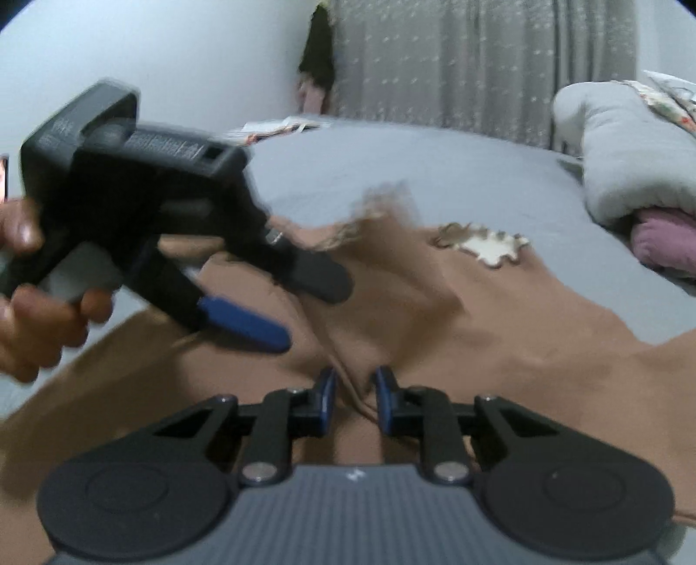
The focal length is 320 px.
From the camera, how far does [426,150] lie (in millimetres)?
762

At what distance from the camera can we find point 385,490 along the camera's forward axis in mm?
51

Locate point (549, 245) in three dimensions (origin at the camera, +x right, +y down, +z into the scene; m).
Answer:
(0.230, -0.065, 0.330)

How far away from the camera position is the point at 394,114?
6.960 ft

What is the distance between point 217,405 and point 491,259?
256mm

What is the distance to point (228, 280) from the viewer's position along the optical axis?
245 millimetres

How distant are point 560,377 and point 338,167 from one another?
54.5cm

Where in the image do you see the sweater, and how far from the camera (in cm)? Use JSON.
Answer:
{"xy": [544, 348], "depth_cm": 18.4}

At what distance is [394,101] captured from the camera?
2.061 m

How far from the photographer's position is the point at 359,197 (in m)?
0.438

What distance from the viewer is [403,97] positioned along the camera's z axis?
2.014 m

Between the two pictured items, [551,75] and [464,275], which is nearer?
[464,275]

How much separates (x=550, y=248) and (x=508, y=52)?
2101mm

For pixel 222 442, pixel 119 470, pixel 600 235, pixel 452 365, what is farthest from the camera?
pixel 600 235

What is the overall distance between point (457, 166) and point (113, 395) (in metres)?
0.686

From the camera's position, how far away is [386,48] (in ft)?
6.076

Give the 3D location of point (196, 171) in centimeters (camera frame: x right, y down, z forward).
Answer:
(-4.9, -4.0, 8.6)

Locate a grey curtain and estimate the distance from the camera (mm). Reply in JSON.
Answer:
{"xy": [479, 65], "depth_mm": 1626}

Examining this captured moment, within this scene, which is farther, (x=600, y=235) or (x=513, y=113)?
(x=513, y=113)
